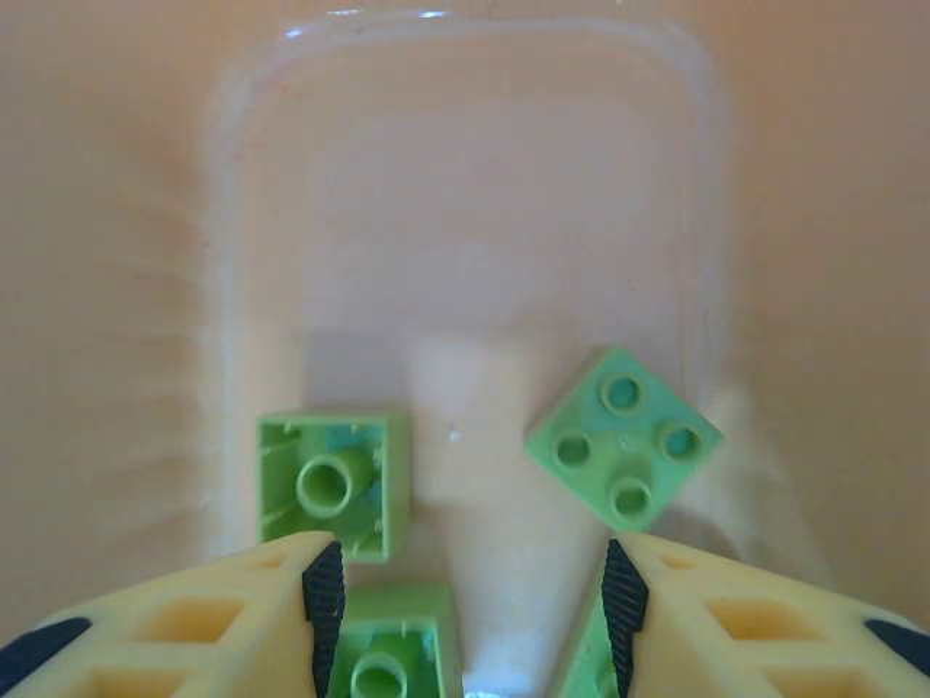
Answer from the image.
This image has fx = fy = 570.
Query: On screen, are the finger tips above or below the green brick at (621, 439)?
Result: below
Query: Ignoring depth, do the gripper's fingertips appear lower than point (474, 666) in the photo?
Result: no
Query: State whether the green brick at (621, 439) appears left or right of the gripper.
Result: right
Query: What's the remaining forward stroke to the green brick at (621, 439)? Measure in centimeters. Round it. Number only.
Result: 4
